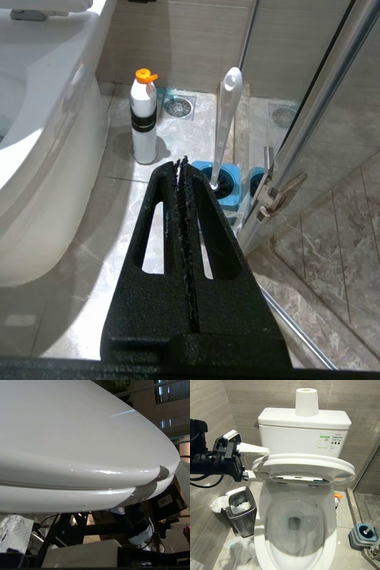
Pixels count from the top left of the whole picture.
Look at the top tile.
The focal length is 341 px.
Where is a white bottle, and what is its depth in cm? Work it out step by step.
Pixel: (143, 119)
Endpoints: (130, 116), (157, 116)
Size in the image = 157 - 130 = 27 px
Actual size ≈ 5.5 cm
Distance = focal length * actual size / size in the image = 341 * 5.5 / 27 = 69.5 cm
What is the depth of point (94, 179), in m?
0.827
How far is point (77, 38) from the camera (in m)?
0.448
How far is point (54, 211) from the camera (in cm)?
64.2
